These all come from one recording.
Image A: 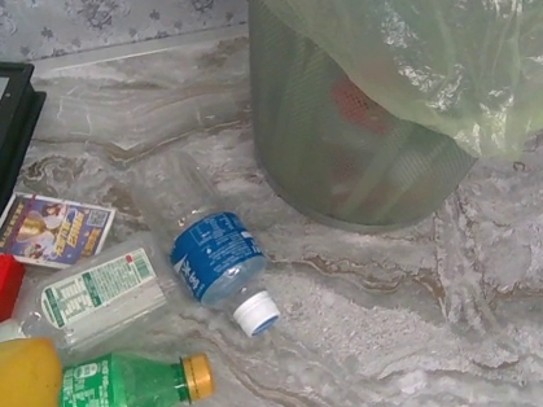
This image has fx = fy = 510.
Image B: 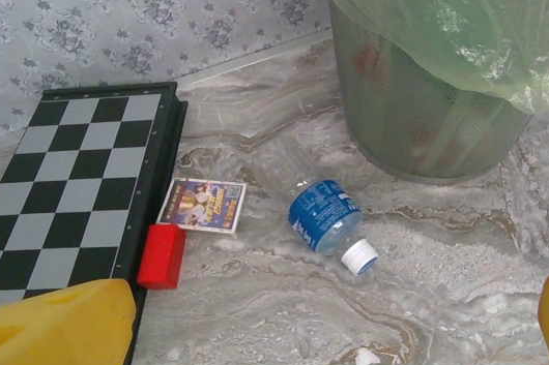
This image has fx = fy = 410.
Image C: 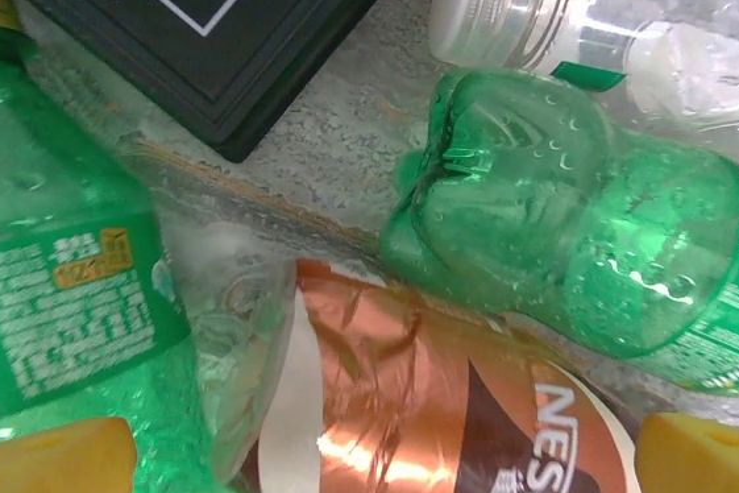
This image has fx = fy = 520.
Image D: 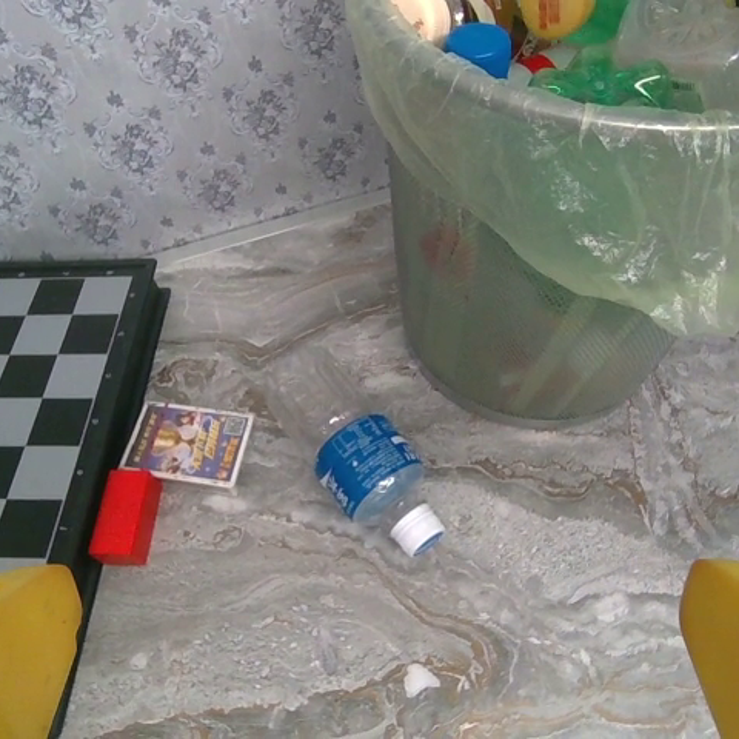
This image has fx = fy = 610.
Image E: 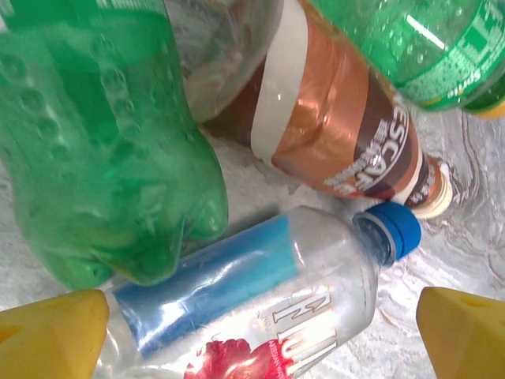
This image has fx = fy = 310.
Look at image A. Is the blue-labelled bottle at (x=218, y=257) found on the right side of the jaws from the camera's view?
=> Nope
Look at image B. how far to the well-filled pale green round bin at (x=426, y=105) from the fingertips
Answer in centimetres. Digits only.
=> 27.0
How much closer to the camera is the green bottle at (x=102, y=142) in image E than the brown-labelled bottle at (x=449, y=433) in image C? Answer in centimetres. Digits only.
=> 3.1
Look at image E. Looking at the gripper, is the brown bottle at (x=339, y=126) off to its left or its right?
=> right
